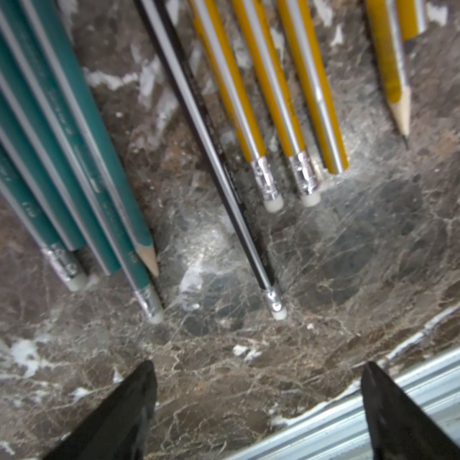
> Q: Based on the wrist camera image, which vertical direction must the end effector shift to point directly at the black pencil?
up
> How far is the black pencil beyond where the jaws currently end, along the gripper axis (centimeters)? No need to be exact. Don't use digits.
two centimetres
